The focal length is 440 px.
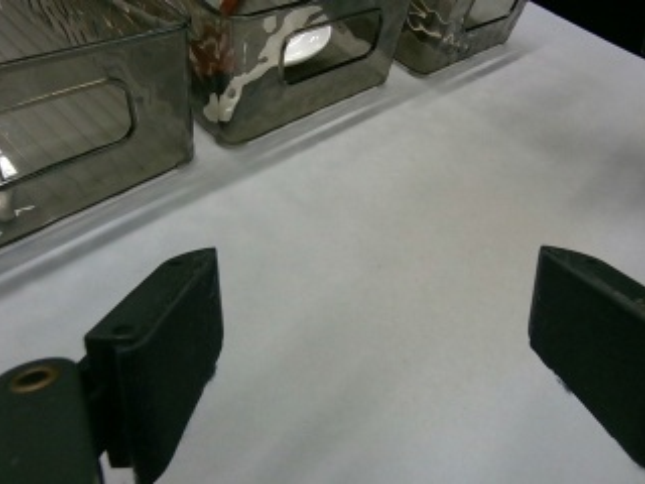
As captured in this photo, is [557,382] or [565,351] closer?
[565,351]

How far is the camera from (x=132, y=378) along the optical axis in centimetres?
6.4

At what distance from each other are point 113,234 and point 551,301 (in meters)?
0.183

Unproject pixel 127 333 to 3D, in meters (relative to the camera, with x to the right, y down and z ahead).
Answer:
(-0.029, 0.014, 0.065)

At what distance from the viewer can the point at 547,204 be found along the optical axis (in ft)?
0.886

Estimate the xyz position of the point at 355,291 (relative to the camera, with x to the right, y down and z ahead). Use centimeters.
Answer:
(1.6, 2.3, 20.4)

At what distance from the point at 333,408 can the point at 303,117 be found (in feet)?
0.602

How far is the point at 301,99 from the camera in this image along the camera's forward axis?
264 millimetres

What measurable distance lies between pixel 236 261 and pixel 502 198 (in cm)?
16.8

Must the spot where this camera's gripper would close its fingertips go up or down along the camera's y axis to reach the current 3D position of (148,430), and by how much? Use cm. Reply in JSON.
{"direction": "down", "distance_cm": 2.2}

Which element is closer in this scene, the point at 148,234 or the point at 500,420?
the point at 500,420

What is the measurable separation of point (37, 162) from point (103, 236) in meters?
0.057

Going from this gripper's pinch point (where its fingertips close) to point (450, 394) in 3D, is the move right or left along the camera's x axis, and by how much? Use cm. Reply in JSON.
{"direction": "right", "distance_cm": 3.8}

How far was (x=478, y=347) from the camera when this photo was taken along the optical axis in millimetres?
196

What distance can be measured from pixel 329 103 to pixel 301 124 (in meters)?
0.027

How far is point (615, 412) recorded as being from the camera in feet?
0.244

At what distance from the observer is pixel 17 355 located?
162 millimetres

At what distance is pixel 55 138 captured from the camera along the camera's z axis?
23.0 centimetres

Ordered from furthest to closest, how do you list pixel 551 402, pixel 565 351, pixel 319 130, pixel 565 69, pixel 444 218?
pixel 565 69 > pixel 319 130 > pixel 444 218 > pixel 551 402 > pixel 565 351

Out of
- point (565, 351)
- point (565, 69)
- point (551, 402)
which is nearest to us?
point (565, 351)

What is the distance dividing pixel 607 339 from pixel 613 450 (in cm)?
14.3

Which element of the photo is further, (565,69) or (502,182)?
(565,69)

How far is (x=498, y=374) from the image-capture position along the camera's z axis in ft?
0.622

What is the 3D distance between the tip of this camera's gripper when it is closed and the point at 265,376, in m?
0.084

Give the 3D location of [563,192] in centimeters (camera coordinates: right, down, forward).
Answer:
(16.0, -3.3, 28.1)

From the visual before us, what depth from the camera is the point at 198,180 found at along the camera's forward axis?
232mm

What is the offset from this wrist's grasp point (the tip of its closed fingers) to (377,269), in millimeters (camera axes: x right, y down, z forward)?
(12, 7, 103)
